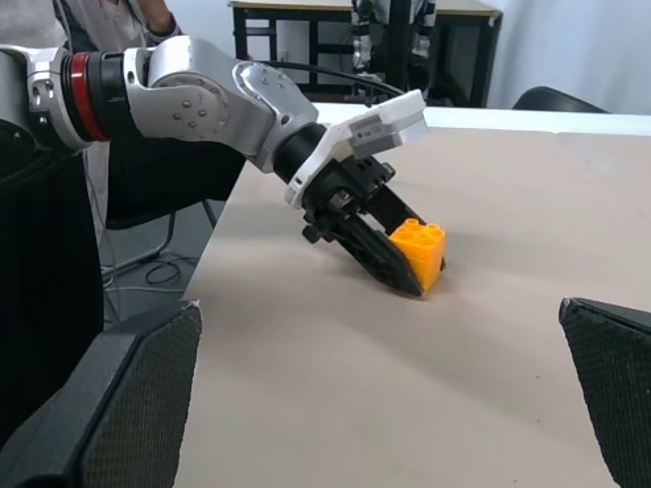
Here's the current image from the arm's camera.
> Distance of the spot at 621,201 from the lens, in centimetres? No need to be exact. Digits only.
49
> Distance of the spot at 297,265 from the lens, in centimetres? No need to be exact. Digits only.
38
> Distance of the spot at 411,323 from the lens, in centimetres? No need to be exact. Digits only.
32
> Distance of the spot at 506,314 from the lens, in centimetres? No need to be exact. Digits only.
33
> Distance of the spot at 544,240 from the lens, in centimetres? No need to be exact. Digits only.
41
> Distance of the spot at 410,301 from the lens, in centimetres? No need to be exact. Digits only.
34
